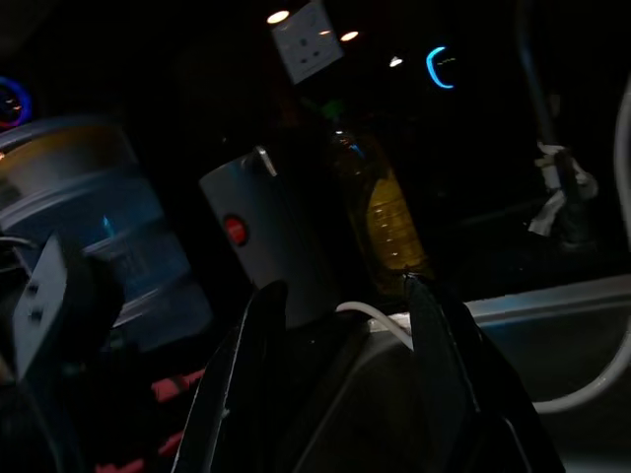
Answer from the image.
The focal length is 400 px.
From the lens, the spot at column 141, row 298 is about 0.607 m away.
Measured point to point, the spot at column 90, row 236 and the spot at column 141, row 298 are 0.121 m apart.
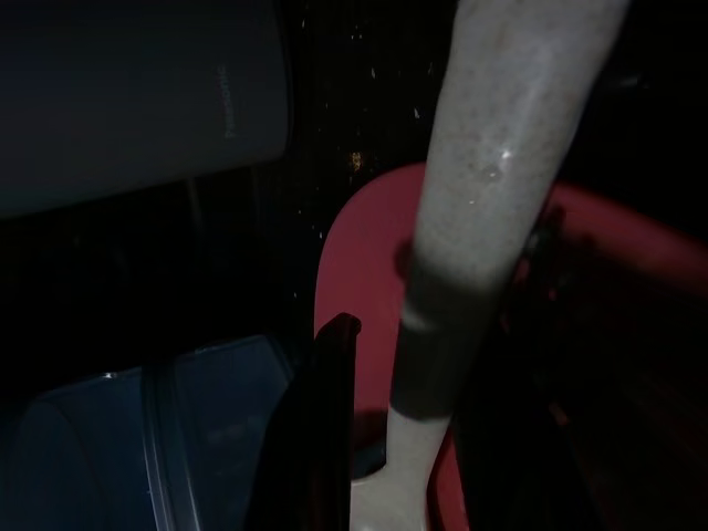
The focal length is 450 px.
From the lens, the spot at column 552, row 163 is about 0.062 m away.
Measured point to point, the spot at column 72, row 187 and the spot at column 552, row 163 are 0.232 m apart.
